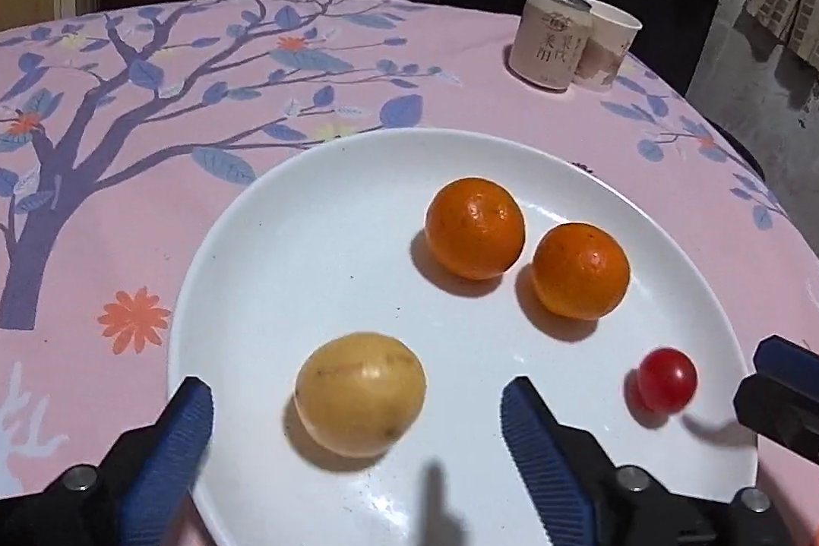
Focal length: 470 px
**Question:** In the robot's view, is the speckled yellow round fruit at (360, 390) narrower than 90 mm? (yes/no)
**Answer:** yes

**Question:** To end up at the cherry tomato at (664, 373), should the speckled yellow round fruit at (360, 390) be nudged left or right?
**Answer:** right

